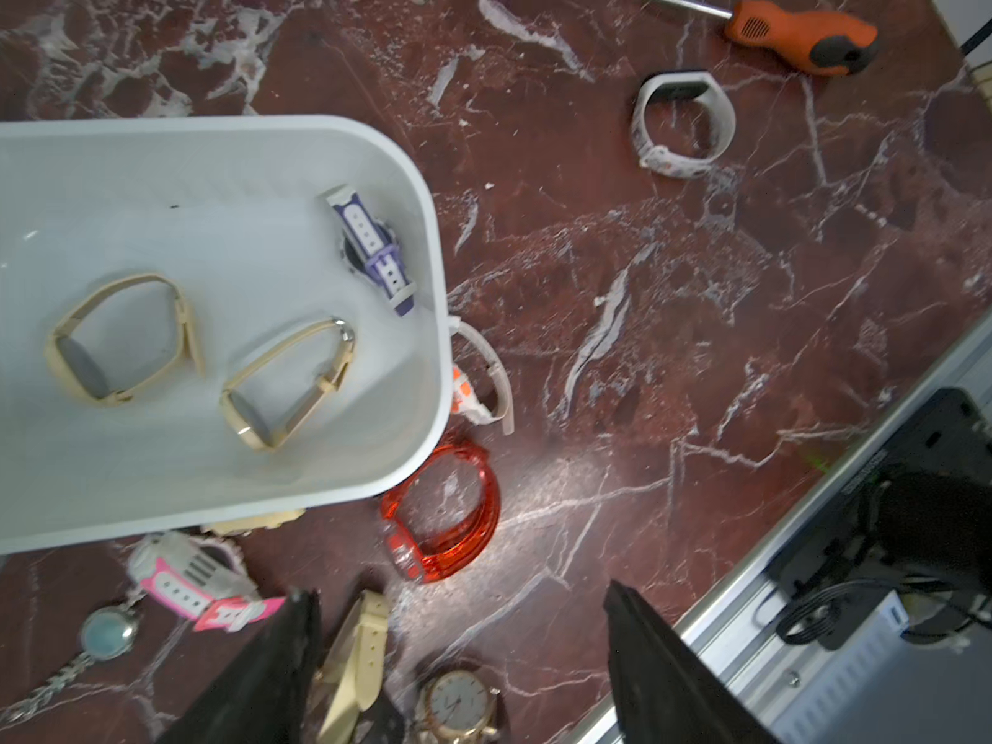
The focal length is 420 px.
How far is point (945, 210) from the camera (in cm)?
32.0
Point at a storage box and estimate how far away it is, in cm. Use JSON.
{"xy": [126, 126], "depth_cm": 18.1}
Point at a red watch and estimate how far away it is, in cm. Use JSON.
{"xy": [441, 509], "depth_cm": 26.2}
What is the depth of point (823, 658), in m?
0.296
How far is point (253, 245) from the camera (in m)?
0.242
